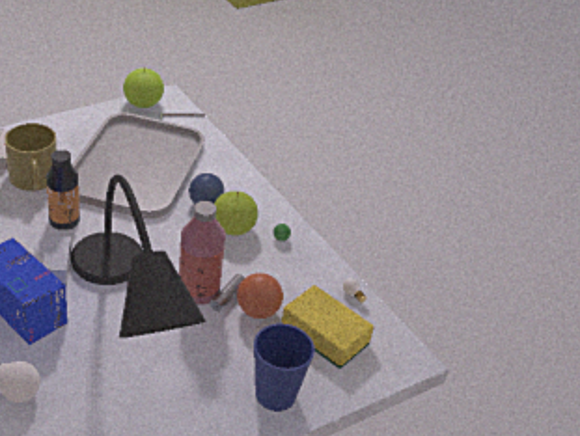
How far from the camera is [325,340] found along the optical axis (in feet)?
3.999

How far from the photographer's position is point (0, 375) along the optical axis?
1.088 m

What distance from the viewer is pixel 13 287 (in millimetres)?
1156

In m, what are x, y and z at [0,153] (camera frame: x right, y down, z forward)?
(-0.499, -0.111, 1.459)

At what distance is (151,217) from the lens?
55.68 inches

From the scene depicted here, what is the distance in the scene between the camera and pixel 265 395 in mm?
1140

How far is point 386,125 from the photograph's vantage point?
288.2cm

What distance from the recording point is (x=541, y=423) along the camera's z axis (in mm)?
2033

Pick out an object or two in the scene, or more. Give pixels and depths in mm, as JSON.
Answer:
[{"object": "cup", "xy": [286, 354], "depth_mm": 1170}, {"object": "mug", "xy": [30, 164], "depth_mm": 1397}, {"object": "ball", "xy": [260, 295], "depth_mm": 1236}]

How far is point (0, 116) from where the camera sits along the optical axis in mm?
2669
